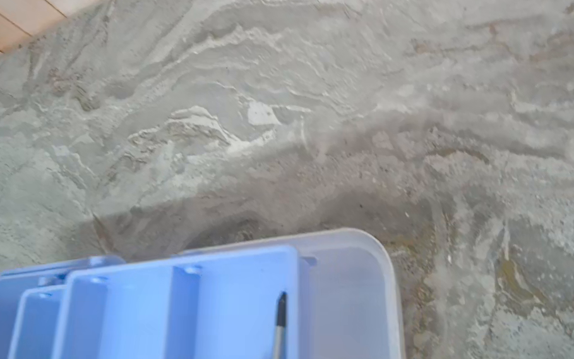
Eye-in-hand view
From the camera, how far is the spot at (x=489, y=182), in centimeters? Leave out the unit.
25.5

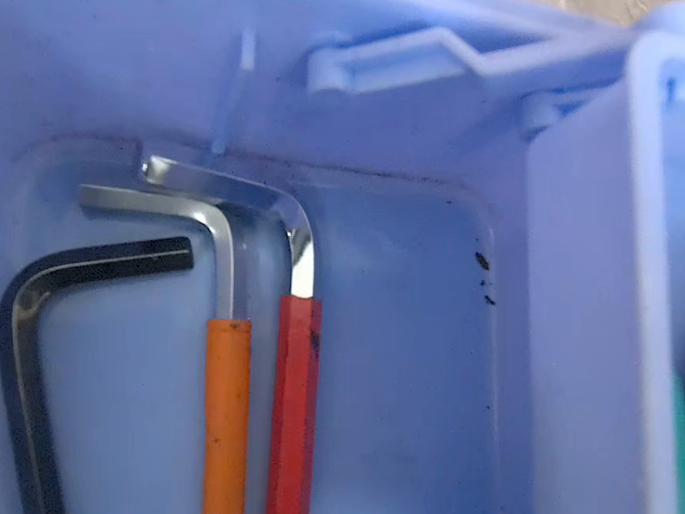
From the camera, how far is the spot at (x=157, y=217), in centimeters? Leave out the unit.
13.5

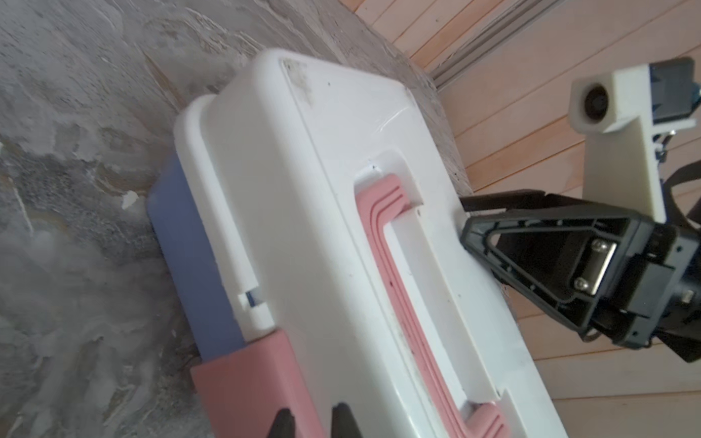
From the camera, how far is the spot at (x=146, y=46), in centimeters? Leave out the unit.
24.1

